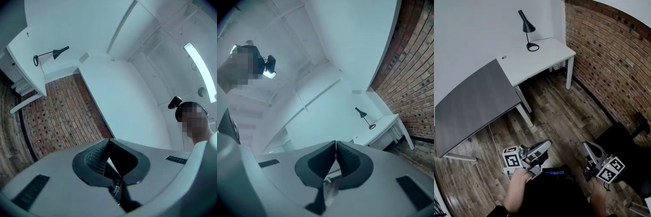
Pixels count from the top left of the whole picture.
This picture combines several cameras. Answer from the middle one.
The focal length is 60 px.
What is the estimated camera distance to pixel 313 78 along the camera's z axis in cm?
178.3

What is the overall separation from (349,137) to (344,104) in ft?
2.432

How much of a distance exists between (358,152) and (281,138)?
2606 millimetres

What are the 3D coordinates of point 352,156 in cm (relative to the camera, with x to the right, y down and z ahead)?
(3.0, 5.7, 6.1)

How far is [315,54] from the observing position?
1.496 metres

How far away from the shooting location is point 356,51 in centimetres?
62.5

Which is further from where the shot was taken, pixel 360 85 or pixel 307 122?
pixel 307 122

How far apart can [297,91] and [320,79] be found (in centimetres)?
79.4

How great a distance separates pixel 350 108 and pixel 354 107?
100 mm

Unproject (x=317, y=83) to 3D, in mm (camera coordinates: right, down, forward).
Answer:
(-224, -669, 1690)

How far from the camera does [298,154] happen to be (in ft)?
0.208

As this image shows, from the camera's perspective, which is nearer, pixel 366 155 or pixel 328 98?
pixel 366 155

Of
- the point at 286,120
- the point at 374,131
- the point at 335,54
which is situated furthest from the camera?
the point at 286,120

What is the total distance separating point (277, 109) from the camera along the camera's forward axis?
212.0cm

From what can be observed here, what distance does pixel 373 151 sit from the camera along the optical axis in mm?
55

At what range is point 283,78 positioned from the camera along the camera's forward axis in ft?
5.711

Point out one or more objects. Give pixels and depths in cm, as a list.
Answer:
- lamp (363, 115): 98.4 cm

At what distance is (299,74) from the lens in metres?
1.954
